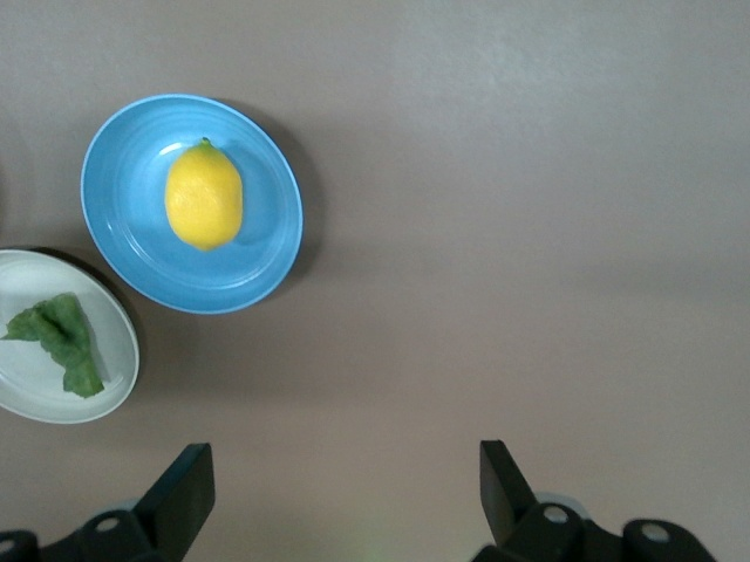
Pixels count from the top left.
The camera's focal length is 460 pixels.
Is the strip of image to the left of the dark-green lettuce narrower than the strip to its right?
yes
Which would a vertical shutter slit moving right-to-left across the frame expose first, the dark-green lettuce or the yellow lemon?
the yellow lemon
In a vertically flipped version of this photo, is the yellow lemon on the left or right?
left
After turning the picture upside down, would the dark-green lettuce end up nearer the top edge than the yellow lemon?
yes
